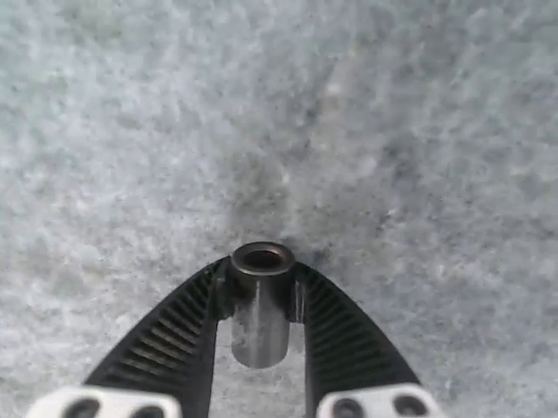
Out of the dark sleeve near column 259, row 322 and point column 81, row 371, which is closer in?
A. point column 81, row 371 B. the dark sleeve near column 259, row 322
B
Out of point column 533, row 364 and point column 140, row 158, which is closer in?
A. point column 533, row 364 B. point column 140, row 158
B
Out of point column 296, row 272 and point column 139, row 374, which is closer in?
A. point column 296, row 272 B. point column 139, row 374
B
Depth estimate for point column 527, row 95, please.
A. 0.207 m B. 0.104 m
B
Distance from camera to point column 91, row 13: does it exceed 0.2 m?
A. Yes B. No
B
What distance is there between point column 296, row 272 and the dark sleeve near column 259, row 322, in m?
0.018 m.
